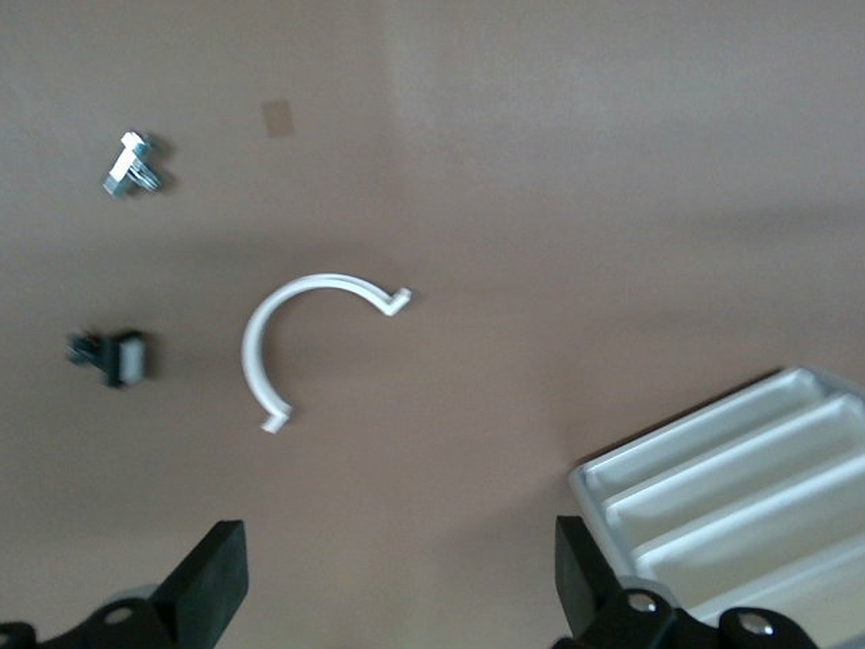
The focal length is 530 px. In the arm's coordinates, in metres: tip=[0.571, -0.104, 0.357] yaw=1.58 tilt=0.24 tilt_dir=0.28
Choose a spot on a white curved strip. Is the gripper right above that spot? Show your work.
White curved strip: at (385, 303)
Where the gripper would land: (400, 275)
Offset right in the image: about -0.014 m
Offset up in the image: about -0.021 m
Image right, in the arm's axes = (cos(yaw), sin(yaw)) = (cos(1.58), sin(1.58)) = (-0.009, 1.000)
Image up, in the arm's axes = (-sin(yaw), cos(yaw)) = (-1.000, -0.009)
Move = offset right * image right + offset up * image up = -0.014 * (-0.009, 1.000) + (-0.021) * (-1.000, -0.009) = (0.021, -0.014) m
Target = tip + move = (0.571, -0.104) + (0.021, -0.014) = (0.592, -0.118) m
Distance to move = sqrt(0.021^2 + (-0.014)^2) = 0.025 m
Lined up (within 0.02 m)? 0.025 >= 0.02, so no
